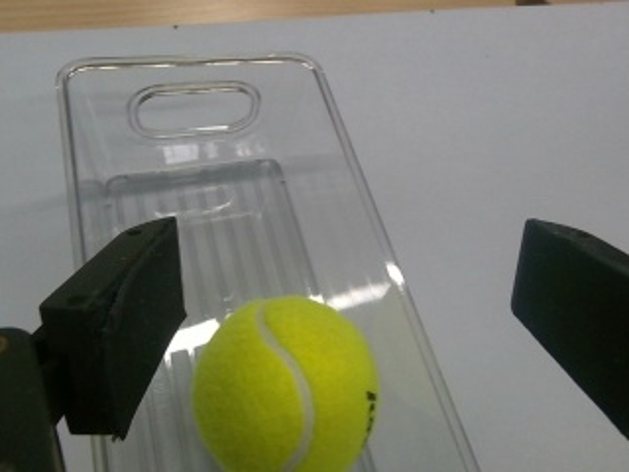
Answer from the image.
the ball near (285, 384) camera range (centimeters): 12.5
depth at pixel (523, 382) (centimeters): 22.4
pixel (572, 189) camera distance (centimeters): 29.6
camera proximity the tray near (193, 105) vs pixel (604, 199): tray near (193, 105)
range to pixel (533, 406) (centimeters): 22.0
